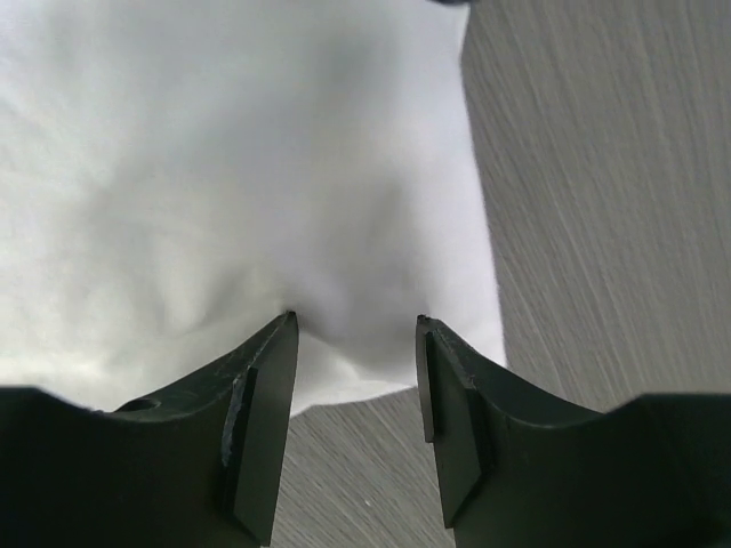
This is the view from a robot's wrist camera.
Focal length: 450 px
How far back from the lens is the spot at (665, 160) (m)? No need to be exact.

The camera is 0.26m from the spot at (665, 160).

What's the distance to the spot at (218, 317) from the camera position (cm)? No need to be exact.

Approximately 15cm.

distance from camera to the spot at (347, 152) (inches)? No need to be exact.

Maybe 6in.

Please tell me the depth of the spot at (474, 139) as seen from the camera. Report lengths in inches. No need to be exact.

8in from the camera.

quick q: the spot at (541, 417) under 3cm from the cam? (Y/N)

N.

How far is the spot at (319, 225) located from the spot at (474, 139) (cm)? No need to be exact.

~9cm

